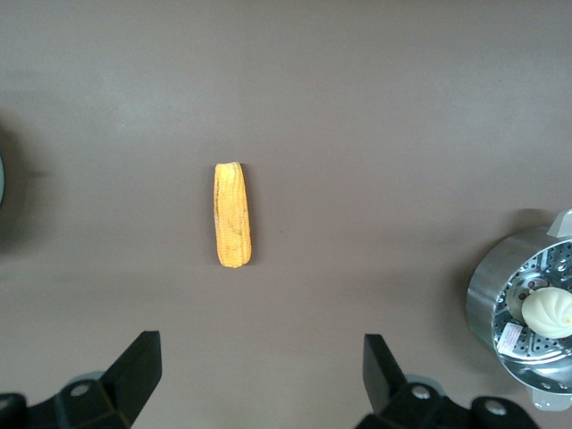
the corn cob at [232, 214] offset from fingertips along pointing direction - 34 cm
required lateral move for the corn cob at [232, 214] - left
Up/down to aim the gripper at the corn cob at [232, 214] (camera frame) - up
